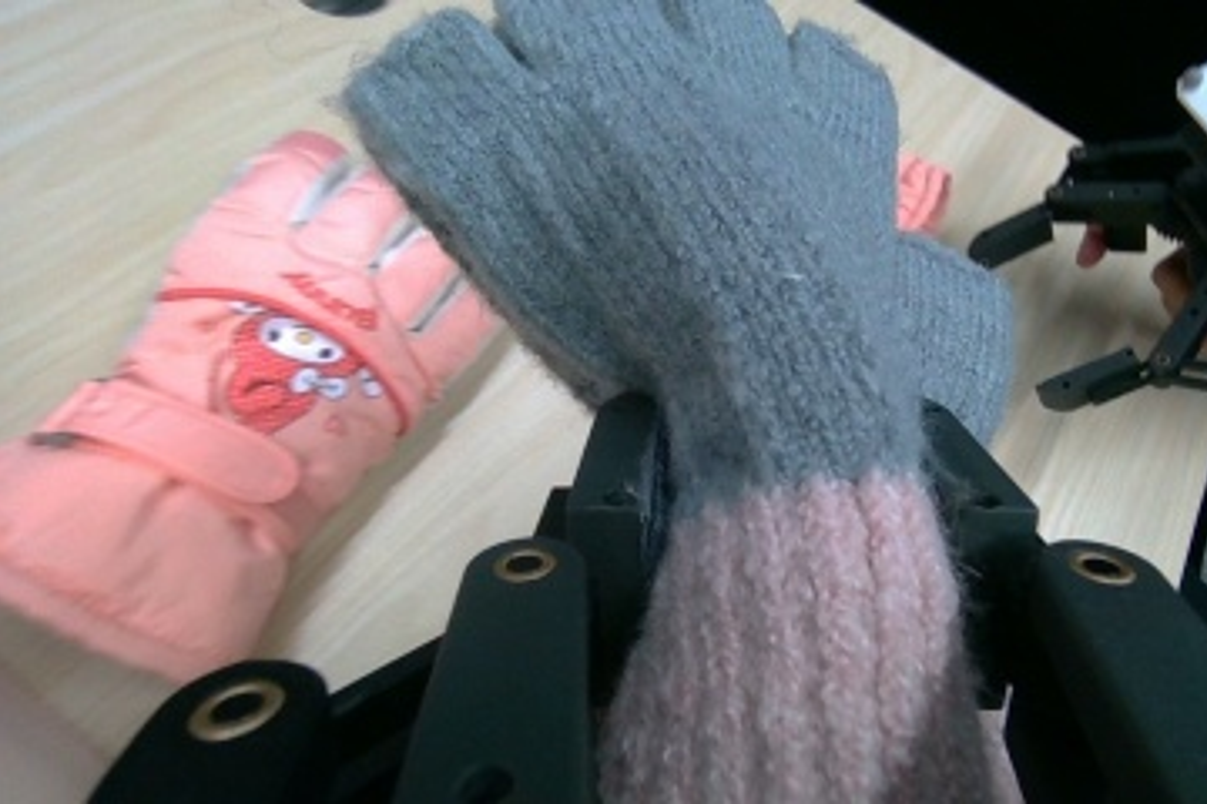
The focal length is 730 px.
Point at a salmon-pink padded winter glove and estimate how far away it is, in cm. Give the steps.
Pixel: (189, 467)
Edge pixels: (133, 345), (338, 502)
Apparent size = √((338 − 133)² + (502 − 345)²) = 258 px
Actual size ≈ 7.9 cm
Depth = focal length × actual size ÷ apparent size = 730 × 7.9 ÷ 258 = 22.4 cm
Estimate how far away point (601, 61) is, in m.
0.10
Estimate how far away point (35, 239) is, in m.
0.28
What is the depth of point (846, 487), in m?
0.08
